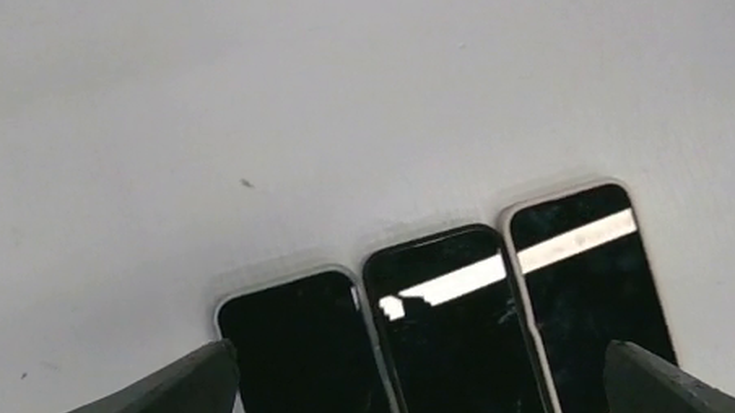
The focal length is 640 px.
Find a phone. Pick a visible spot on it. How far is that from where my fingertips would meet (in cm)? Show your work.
Where the fingertips would meet: pixel (419, 357), depth ≈ 14.9 cm
Phone: pixel (457, 347), depth ≈ 32.6 cm
Forward = object depth − fingertip depth = 32.6 − 14.9 = 17.7 cm
Right of the fingertips ≈ 1.7 cm
Down from the fingertips ≈ 1.5 cm
Distance = √(forward² + right² + down²) = √(17.7² + 1.7² + 1.5²) = 17.8 cm
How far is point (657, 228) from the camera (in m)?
0.353
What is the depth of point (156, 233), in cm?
31.6
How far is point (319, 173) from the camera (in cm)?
32.8
